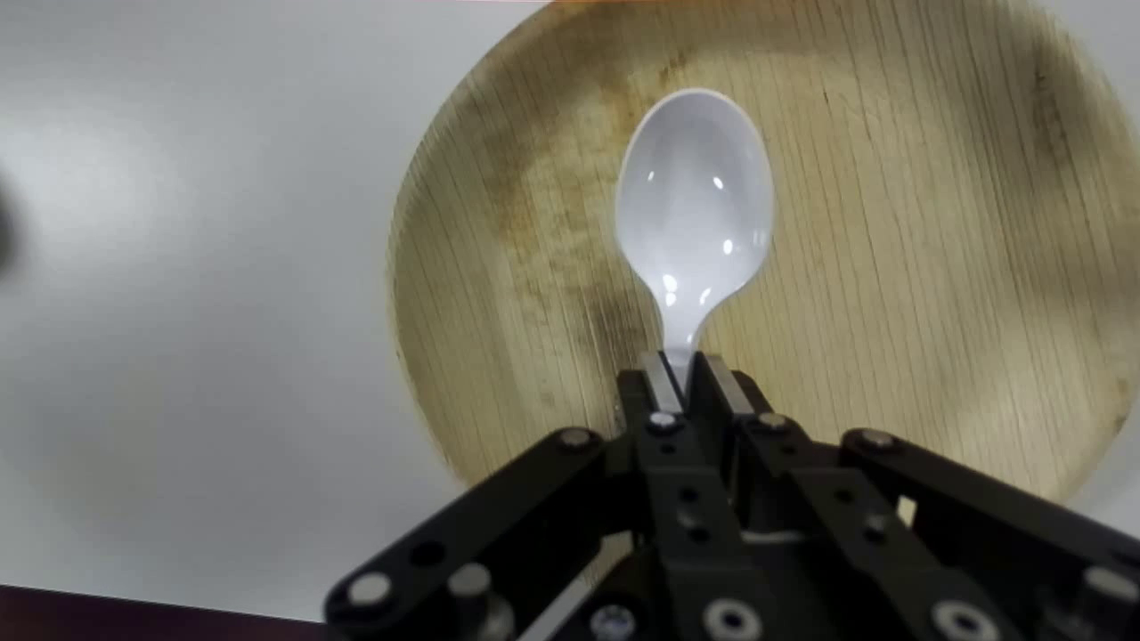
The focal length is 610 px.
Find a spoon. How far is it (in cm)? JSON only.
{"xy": [695, 181], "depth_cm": 16.5}
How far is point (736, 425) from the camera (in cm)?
12.8
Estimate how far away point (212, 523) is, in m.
0.35
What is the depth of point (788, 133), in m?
0.20
